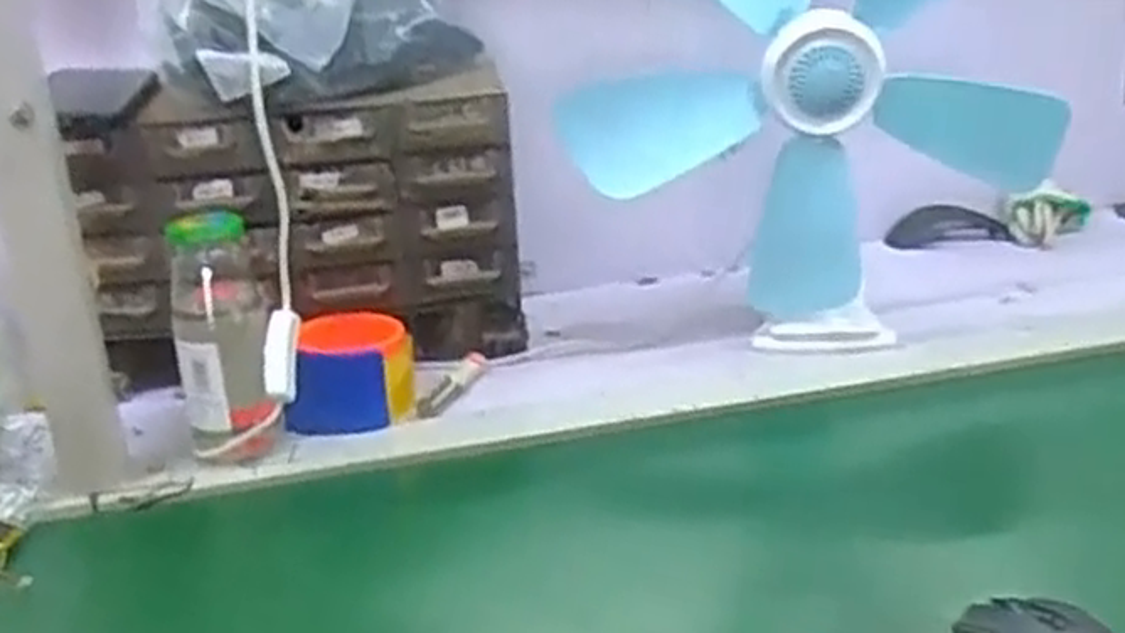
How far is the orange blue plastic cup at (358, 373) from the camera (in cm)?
87.2
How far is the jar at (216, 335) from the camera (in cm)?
81.3
